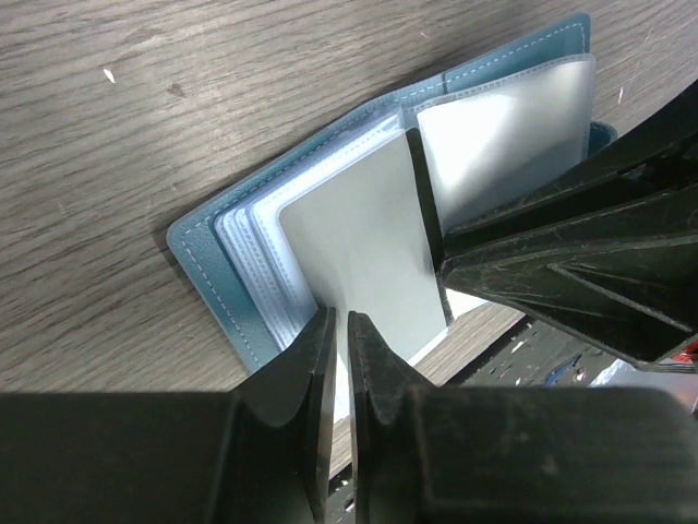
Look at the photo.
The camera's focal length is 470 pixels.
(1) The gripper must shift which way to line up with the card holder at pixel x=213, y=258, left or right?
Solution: left
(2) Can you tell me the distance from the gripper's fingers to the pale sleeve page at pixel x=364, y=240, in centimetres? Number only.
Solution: 2.7
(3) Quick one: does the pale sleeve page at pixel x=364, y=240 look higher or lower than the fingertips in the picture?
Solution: higher
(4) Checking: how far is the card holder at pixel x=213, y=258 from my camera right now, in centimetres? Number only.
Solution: 12.8
